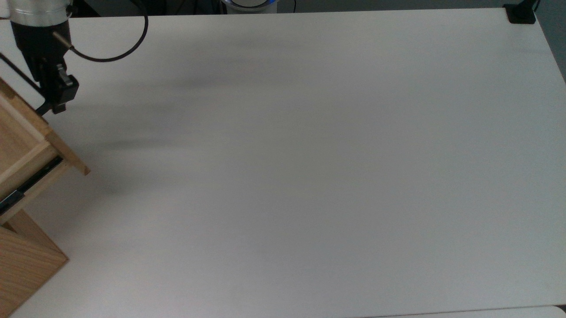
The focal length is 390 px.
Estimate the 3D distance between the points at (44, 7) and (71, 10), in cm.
4.3
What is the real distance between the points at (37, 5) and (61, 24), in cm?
5.8
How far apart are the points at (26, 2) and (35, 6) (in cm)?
1.0
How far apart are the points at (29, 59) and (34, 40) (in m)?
0.074
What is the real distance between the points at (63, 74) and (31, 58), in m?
0.057
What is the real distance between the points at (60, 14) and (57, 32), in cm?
3.1
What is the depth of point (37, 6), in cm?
51.9
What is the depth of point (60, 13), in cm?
54.8
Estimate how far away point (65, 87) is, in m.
0.603
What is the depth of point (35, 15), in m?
0.527
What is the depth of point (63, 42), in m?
0.583
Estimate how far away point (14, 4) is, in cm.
51.3
